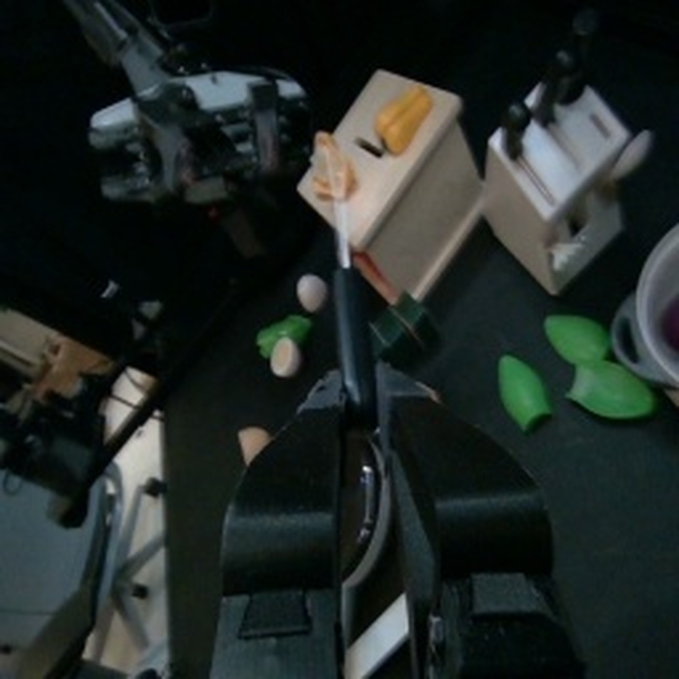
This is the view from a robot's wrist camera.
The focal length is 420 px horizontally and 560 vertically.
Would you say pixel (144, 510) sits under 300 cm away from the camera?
Yep
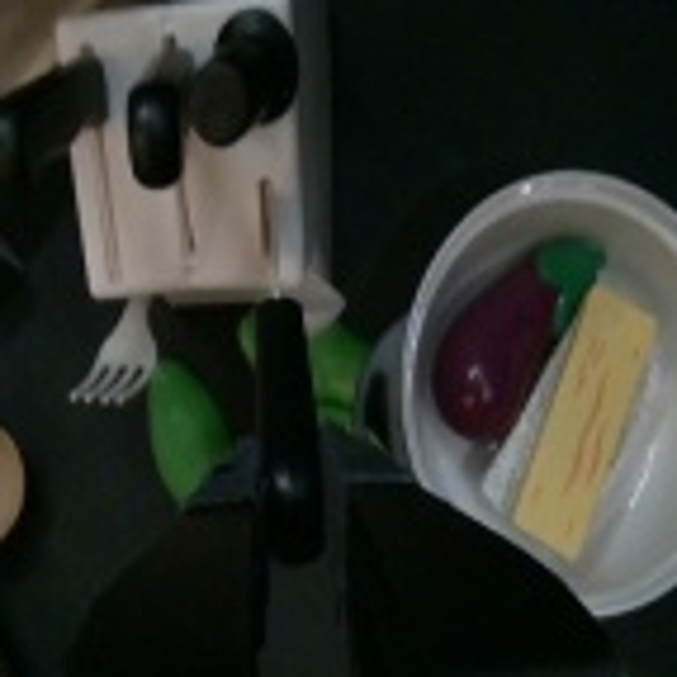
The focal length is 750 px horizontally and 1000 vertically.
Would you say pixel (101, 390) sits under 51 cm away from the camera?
Yep
